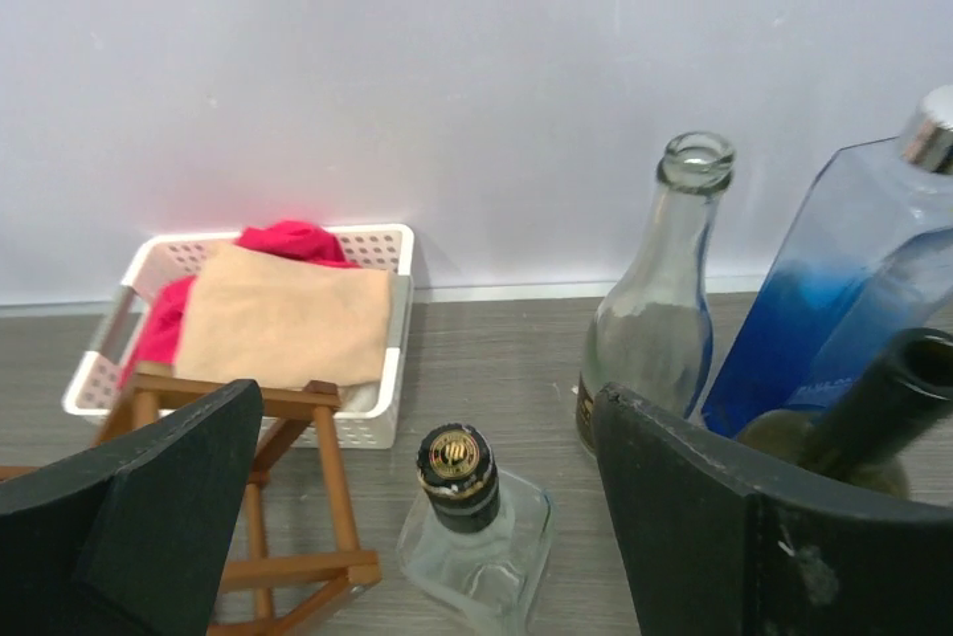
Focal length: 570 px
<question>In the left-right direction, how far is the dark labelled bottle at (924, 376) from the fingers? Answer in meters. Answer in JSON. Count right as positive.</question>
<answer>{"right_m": 0.170}</answer>
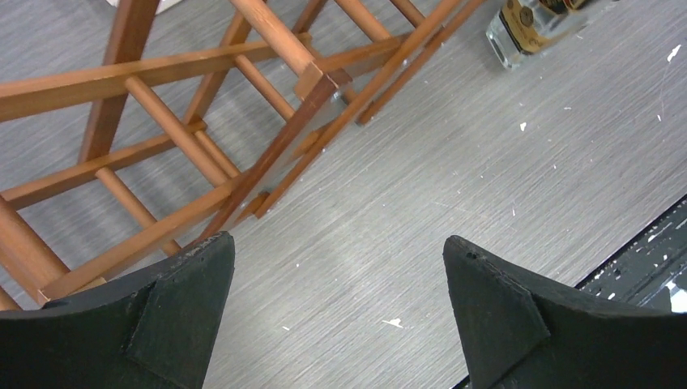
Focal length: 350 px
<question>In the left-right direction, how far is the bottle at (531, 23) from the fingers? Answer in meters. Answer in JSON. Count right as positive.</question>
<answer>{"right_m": 0.184}</answer>
